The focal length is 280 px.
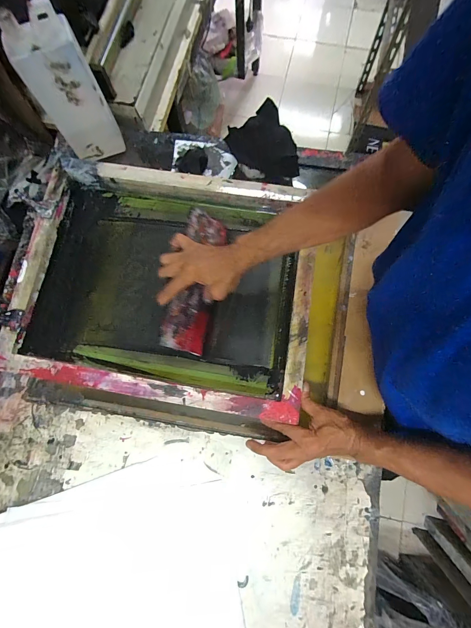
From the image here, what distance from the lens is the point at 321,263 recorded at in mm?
571

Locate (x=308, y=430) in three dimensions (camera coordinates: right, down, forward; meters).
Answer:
(0.109, 0.176, 0.408)

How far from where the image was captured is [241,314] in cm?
50.2

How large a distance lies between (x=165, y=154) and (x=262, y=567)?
775mm

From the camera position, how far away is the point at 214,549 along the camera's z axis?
1.396 feet

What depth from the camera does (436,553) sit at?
0.98 metres

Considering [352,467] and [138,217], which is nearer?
[352,467]

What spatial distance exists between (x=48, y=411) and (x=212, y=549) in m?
0.35

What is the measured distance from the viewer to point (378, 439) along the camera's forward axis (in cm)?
39.1

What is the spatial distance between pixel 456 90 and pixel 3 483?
0.76 meters

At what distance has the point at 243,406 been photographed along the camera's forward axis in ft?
1.40

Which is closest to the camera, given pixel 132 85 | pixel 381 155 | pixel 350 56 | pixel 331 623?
pixel 381 155

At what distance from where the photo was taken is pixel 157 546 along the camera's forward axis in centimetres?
43.2

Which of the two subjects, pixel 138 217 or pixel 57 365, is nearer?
pixel 57 365

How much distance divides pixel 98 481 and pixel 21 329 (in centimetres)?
28.2

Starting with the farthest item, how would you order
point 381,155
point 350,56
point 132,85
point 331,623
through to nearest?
point 350,56, point 132,85, point 331,623, point 381,155

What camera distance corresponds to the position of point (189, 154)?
1.916 feet

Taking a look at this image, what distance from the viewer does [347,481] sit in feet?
1.45

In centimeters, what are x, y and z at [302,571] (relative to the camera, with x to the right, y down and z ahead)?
(10.4, 39.8, 41.2)

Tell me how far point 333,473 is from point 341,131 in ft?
5.60

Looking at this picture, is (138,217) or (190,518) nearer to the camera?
(190,518)

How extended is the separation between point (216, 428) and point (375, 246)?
0.44 m

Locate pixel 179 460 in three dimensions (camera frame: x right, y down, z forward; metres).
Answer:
(-0.093, 0.245, 0.455)
